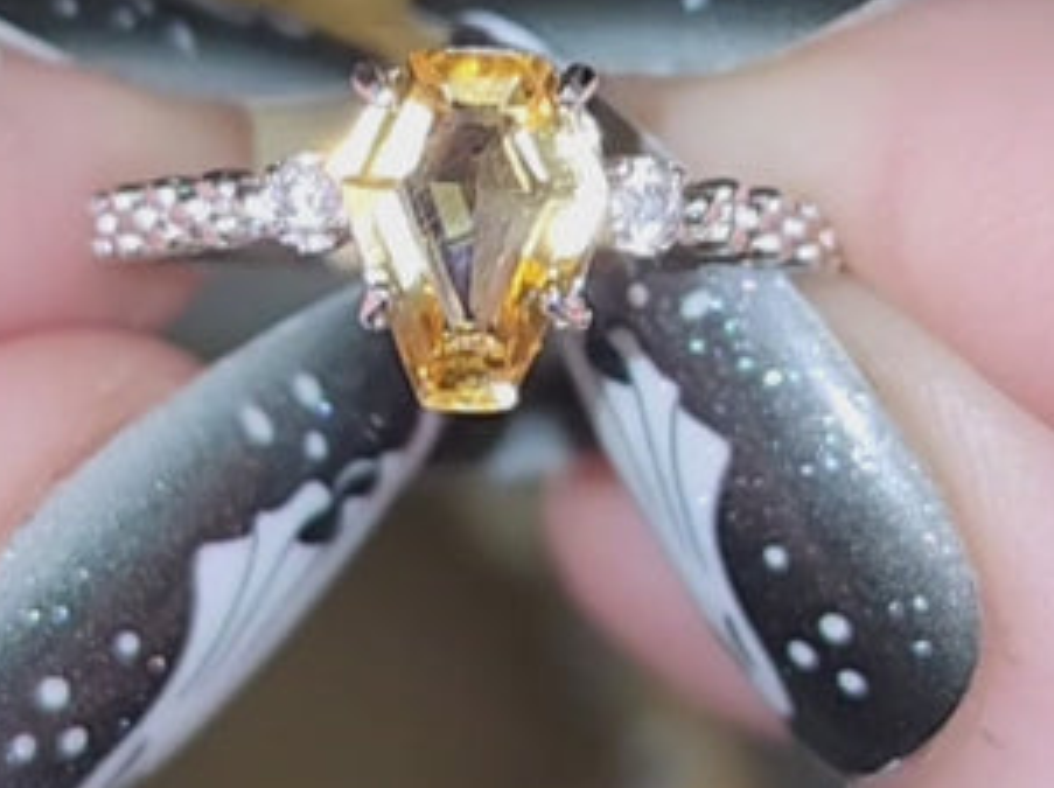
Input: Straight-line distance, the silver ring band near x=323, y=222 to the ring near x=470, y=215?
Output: 0.4 centimeters
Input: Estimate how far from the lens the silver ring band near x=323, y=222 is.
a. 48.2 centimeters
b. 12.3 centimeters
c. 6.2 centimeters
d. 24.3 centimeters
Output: b. 12.3 centimeters
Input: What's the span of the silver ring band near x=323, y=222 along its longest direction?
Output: 2.0 centimeters
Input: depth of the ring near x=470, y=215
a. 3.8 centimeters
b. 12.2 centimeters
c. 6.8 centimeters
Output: b. 12.2 centimeters
